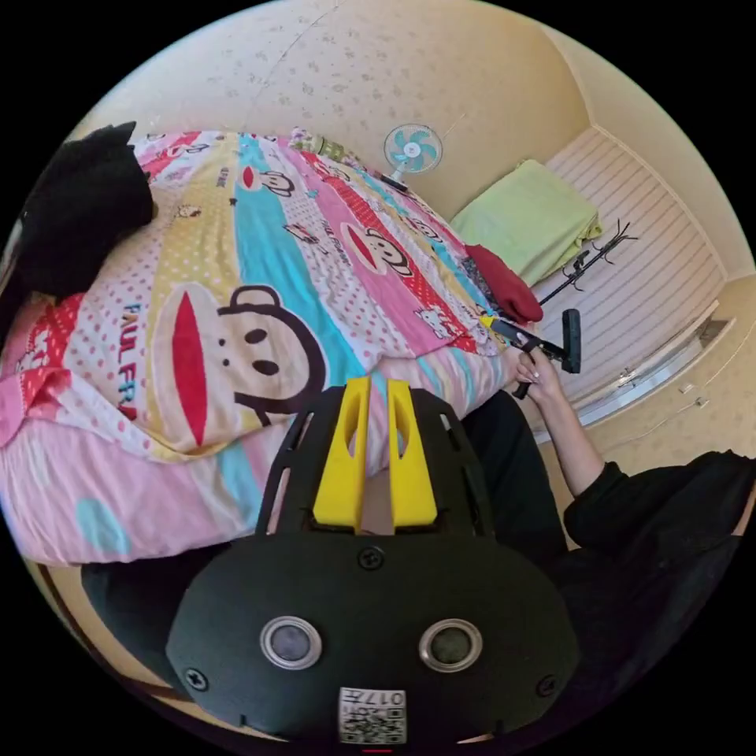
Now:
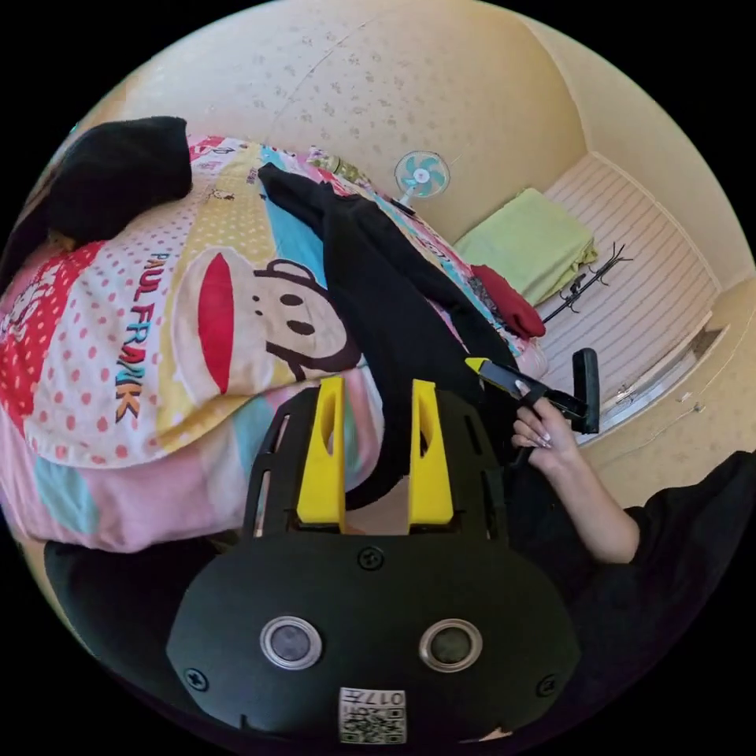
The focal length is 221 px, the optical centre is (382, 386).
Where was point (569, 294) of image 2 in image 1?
[572, 272]
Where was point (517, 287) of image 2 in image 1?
[516, 266]
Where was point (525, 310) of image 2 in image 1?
[522, 294]
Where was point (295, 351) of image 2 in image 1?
[261, 397]
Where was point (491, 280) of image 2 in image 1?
[486, 262]
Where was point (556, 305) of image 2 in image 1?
[559, 282]
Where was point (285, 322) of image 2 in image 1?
[251, 364]
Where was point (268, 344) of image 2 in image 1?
[236, 394]
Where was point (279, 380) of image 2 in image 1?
[249, 427]
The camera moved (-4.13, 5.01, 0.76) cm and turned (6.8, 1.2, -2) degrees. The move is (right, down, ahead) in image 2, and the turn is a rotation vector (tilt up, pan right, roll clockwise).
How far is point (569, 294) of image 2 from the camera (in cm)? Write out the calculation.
Same point in image 1: (572, 272)
Lens distortion: too large to triangulate
Estimated depth: about 152.7 cm
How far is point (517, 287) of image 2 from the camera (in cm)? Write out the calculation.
Same point in image 1: (516, 266)
Lens distortion: too large to triangulate
Estimated depth: about 162.1 cm
